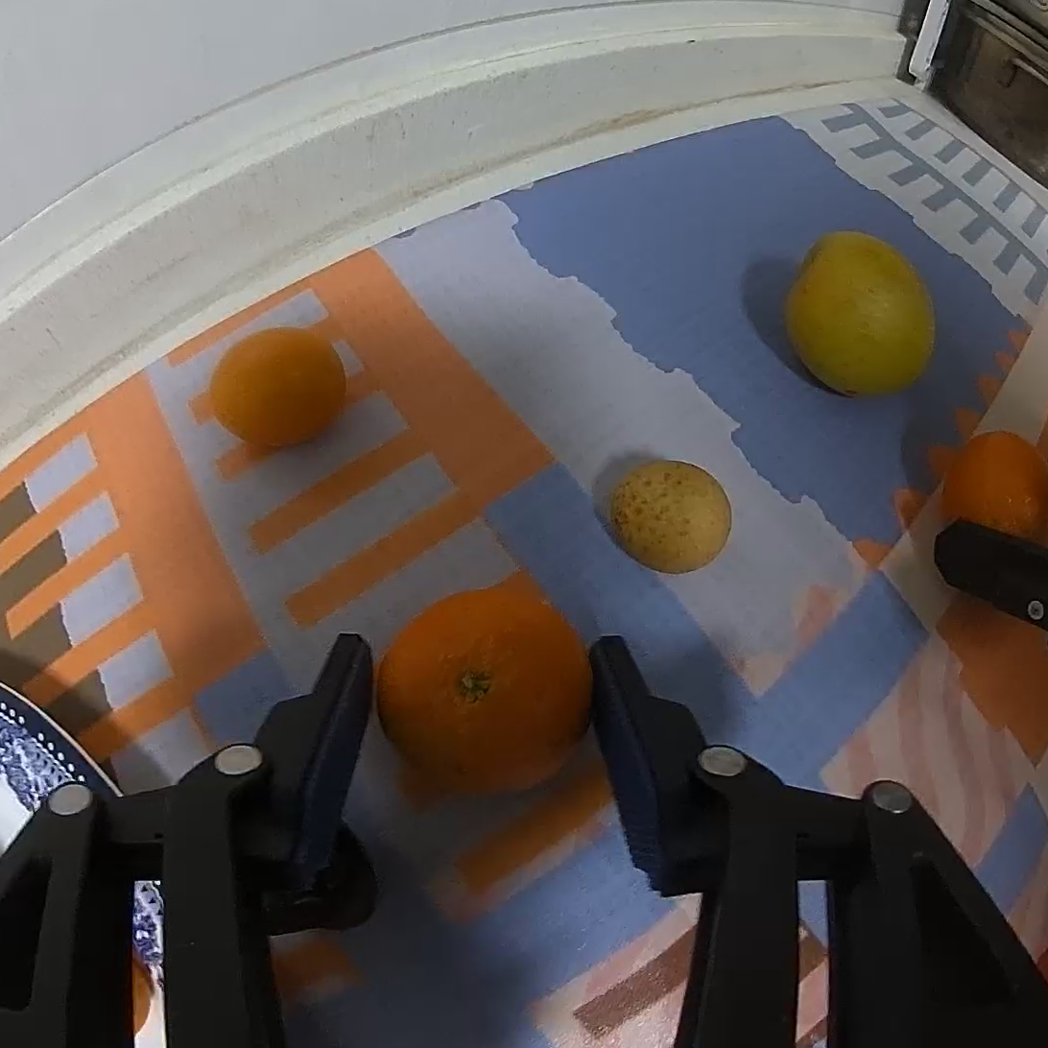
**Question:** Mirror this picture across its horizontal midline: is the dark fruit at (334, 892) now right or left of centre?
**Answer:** left

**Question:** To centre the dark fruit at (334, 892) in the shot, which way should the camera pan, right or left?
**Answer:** left

